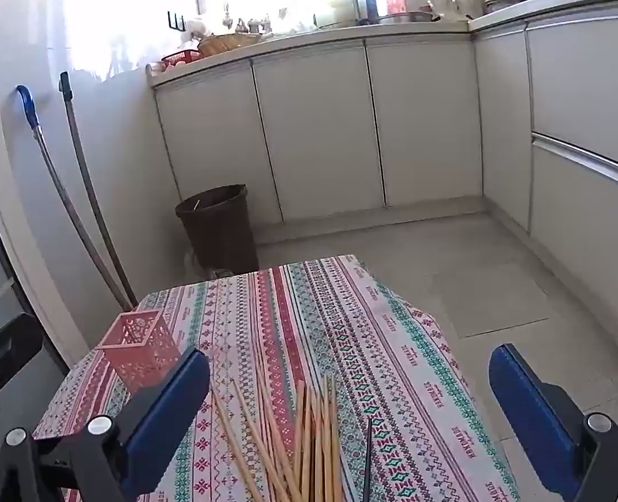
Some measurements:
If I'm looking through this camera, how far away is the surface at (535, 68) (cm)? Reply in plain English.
The camera is 68.0 cm from the surface at (535, 68).
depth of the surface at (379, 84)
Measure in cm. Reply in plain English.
112.0 cm, roughly.
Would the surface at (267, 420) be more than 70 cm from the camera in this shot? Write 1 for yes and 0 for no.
0
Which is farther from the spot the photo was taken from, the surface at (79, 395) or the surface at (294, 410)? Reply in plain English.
The surface at (79, 395) is deeper.
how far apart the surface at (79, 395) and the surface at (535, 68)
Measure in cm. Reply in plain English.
It comes to 121.4 cm.
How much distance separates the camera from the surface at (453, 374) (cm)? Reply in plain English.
I'd say 35.9 cm.
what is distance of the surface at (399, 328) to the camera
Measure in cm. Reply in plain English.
That's 45.6 cm.
